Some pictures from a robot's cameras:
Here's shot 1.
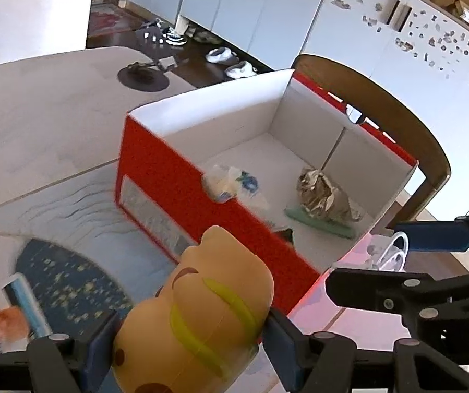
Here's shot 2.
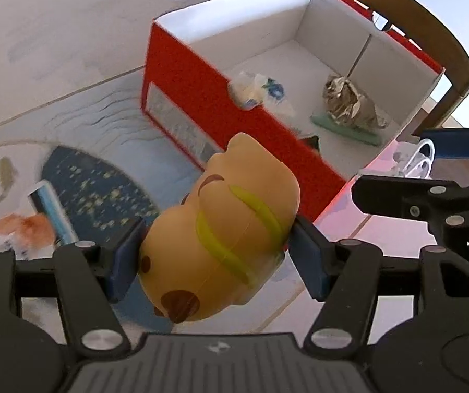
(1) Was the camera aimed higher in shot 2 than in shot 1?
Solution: no
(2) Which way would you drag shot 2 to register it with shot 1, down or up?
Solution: down
